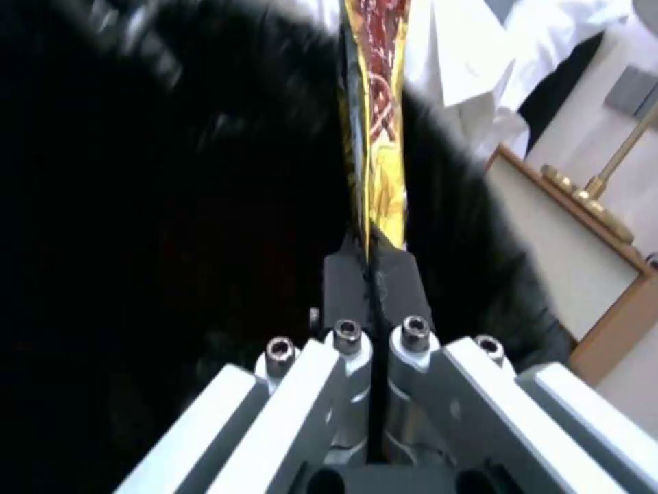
Q: So how far away from us is the surface at x=537, y=245 in this picture? Measure in cm. Reply in plain English.
A: The surface at x=537, y=245 sits about 77.1 centimeters away.
Q: Need depth of the surface at x=544, y=132 from the camera. Measure in cm. Reply in plain English.
A: Approximately 111.5 centimeters.
Q: Range to the surface at x=594, y=272? Measure in cm. Reply in plain English.
A: Estimated at 68.2 centimeters.
